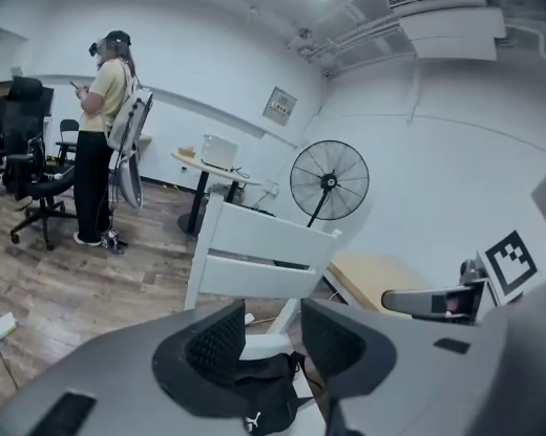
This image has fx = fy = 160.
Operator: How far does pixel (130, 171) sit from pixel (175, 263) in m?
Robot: ~0.81 m.
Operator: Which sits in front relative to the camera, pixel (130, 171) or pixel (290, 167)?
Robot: Pixel (130, 171).
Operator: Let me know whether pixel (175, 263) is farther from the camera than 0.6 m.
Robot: Yes.
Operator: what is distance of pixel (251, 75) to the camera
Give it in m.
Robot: ~2.09 m.
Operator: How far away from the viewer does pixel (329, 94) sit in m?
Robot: ~2.44 m.
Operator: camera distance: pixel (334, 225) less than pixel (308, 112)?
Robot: Yes.
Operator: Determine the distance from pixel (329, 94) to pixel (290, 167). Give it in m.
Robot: ~1.57 m.
